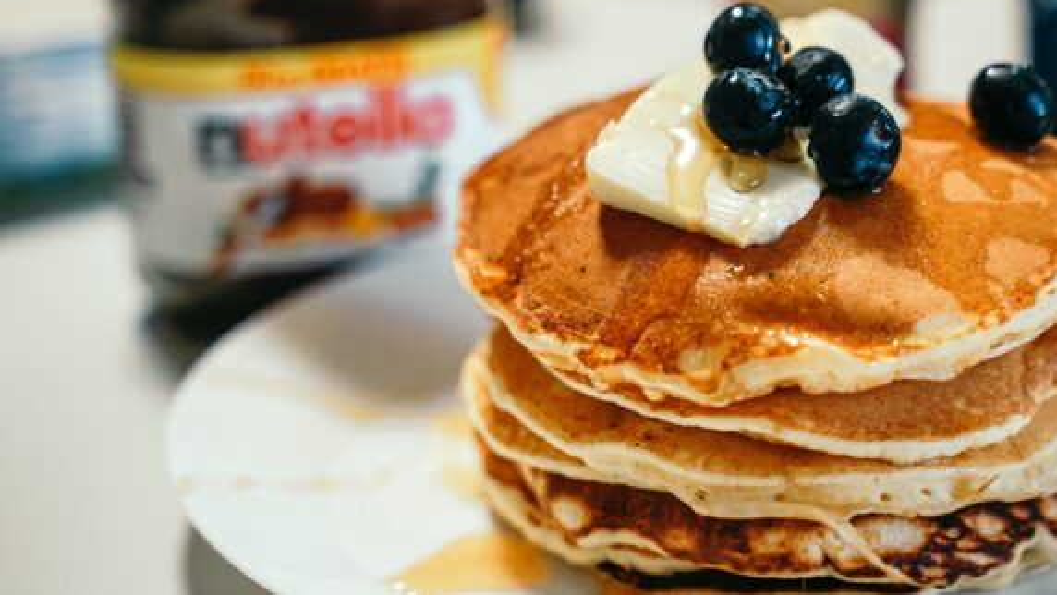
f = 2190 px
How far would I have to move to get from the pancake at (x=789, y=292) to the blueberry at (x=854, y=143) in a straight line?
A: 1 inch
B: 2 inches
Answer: A: 1 inch
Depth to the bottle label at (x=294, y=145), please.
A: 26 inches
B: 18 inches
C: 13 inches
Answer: B: 18 inches
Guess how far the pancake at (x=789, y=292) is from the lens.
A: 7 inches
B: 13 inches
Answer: B: 13 inches
